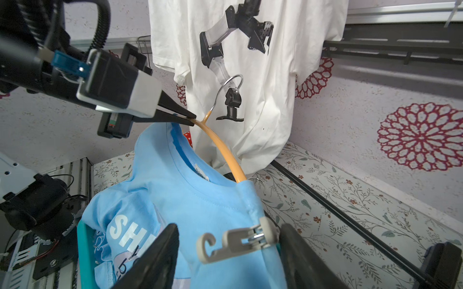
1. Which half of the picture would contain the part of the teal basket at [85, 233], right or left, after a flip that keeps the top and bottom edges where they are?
right
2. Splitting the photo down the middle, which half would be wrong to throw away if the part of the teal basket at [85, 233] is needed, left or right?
left
